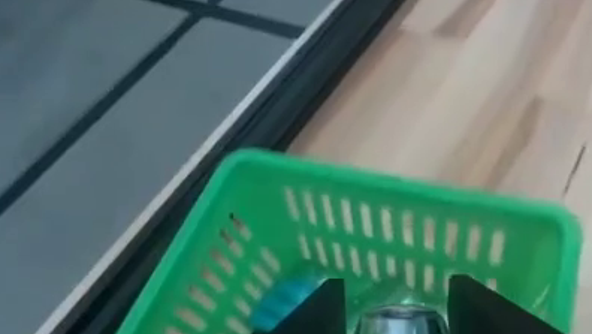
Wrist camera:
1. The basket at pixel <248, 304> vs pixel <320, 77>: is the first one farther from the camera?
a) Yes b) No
b
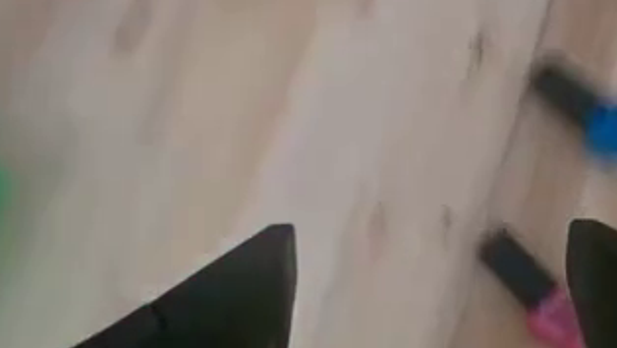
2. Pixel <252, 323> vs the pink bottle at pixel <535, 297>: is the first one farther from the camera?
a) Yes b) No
b
